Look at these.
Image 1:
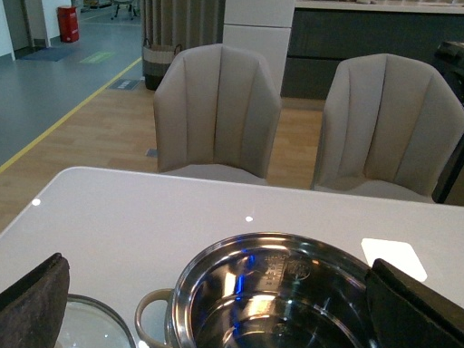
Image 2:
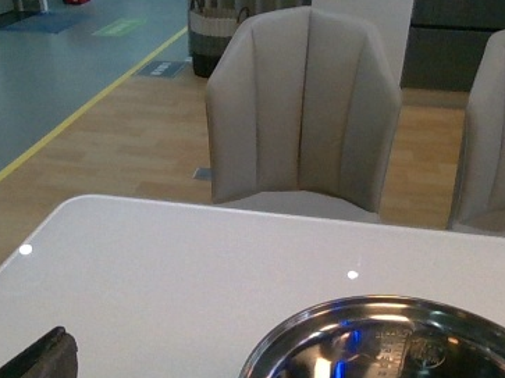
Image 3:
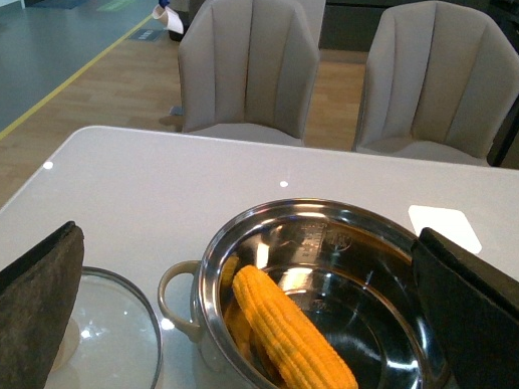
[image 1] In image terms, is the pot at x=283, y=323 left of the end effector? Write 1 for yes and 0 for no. 0
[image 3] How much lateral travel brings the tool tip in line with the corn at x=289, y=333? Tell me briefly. Should be 5.9 cm to the right.
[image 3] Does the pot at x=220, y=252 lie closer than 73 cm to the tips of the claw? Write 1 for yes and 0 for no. 1
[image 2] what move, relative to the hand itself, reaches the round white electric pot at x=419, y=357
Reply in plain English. 12.4 cm to the right, 23.2 cm down and 24.9 cm forward to reach the round white electric pot at x=419, y=357.
